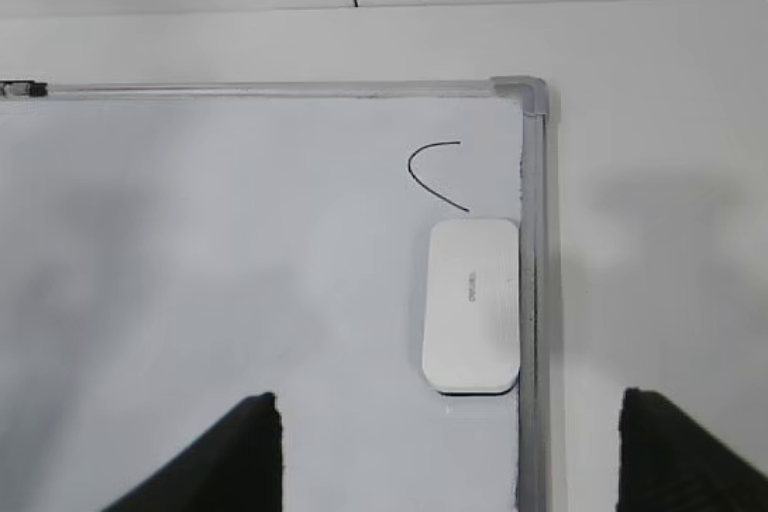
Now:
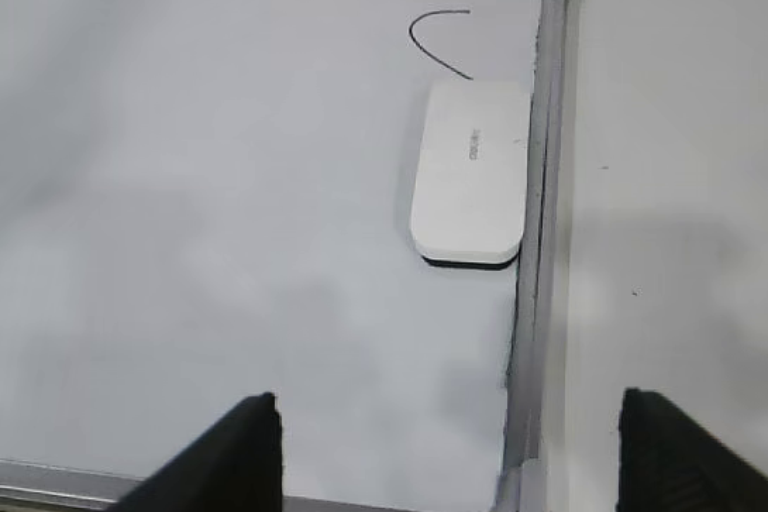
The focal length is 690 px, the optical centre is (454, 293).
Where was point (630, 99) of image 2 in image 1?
[608, 216]
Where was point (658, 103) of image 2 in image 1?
[633, 219]
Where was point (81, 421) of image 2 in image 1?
out of view
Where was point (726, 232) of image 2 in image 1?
[699, 341]
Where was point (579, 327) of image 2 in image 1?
[576, 443]
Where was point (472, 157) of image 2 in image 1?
[471, 299]
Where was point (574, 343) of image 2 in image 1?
[572, 458]
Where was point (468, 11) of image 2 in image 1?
[458, 143]
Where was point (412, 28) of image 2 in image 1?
[410, 164]
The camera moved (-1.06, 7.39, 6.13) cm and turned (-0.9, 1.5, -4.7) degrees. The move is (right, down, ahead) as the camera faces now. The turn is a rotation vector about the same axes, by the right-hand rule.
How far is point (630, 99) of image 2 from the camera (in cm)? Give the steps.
Match in image 1: (608, 216)
Lens distortion: small
With the camera's turn undone = (608, 216) rotated by (0.9, -1.5, 4.7) degrees = (596, 218)
Shift in y = 218 - 99 = 119 px
Pixels from centre = 218 - 293 = -75 px
Depth = (focal length · move down - pixels from centre · move ahead) / shift = (690 · 7.39 - (-75) · 6.13) / 119 = (5099.1 - (-459.75)) / 119 = 5558.85 / 119 = 46.7 cm
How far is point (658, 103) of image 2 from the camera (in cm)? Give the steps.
Match in image 1: (633, 219)
Lens distortion: small
With the camera's turn undone = (633, 219) rotated by (0.9, -1.5, 4.7) degrees = (620, 223)
Shift in y = 223 - 103 = 120 px
Pixels from centre = 223 - 293 = -70 px
Depth = (focal length · move down - pixels from centre · move ahead) / shift = (690 · 7.39 - (-70) · 6.13) / 120 = (5099.1 - (-429.1)) / 120 = 5528.2 / 120 = 46.1 cm
